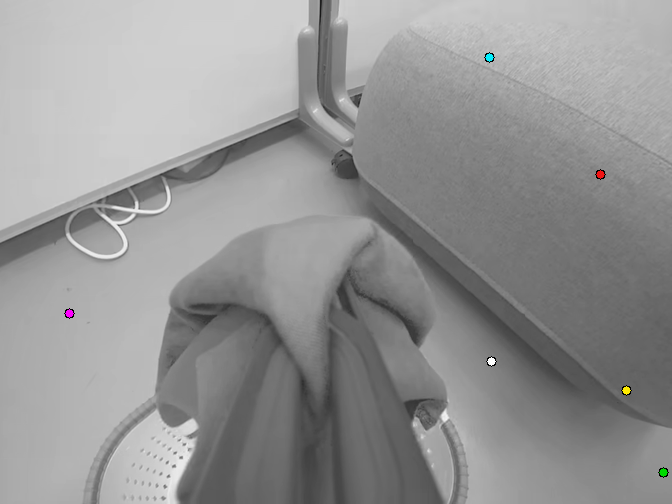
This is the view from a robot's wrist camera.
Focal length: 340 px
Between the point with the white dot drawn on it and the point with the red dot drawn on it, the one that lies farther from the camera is the point with the white dot drawn on it.
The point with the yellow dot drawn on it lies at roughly 35cm from the camera.
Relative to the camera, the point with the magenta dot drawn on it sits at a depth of 51cm.
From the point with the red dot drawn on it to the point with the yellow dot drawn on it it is 23cm.
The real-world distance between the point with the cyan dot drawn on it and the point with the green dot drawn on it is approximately 55cm.
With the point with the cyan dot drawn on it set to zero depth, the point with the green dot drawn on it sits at 7cm.
